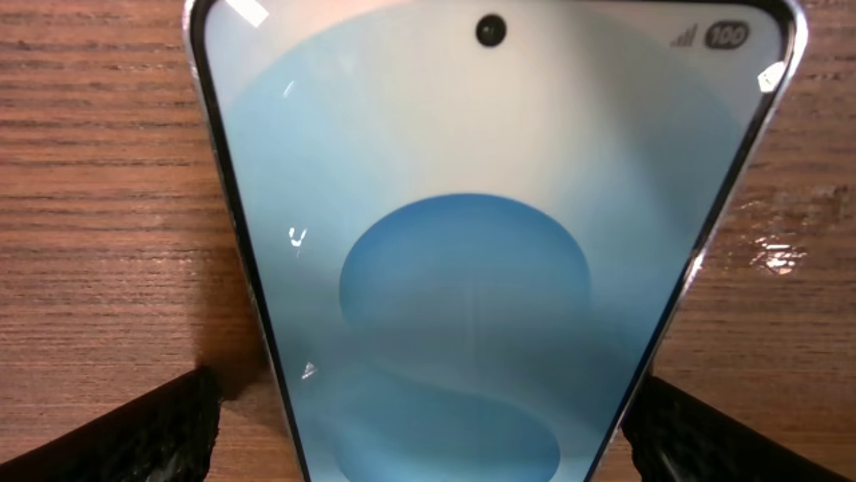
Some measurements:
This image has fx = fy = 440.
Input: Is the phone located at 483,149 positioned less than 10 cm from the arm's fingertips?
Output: yes
